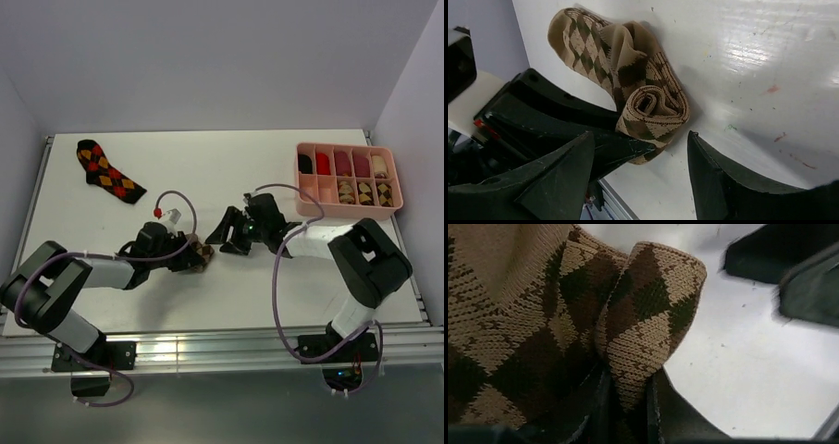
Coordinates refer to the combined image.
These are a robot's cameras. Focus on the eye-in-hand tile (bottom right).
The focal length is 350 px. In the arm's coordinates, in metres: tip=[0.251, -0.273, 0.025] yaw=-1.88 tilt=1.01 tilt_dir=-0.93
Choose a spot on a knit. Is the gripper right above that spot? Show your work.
Knit: pixel (632, 331)
Spot straight below the gripper: (620, 362)
Error right in the picture ≈ -0.020 m (measured parallel to the ground, though from here the point appears right of the landing spot)
Error up in the picture ≈ 0.019 m
Picture right, in the arm's axes = (cos(yaw), sin(yaw)) = (cos(-1.88), sin(-1.88)) = (-0.304, -0.953)
Picture up, in the arm's axes = (-sin(yaw), cos(yaw)) = (0.953, -0.304)
Move = error right × picture right + error up × picture up = -0.020 × (-0.304, -0.953) + 0.019 × (0.953, -0.304) = (0.024, 0.013) m
Goal = tip + move = (0.251, -0.273) + (0.024, 0.013) = (0.275, -0.260) m
Length of the move = √(0.024² + 0.013²) = 0.027 m
Lined up (within 0.02 m)? 0.027 ≥ 0.02, so no
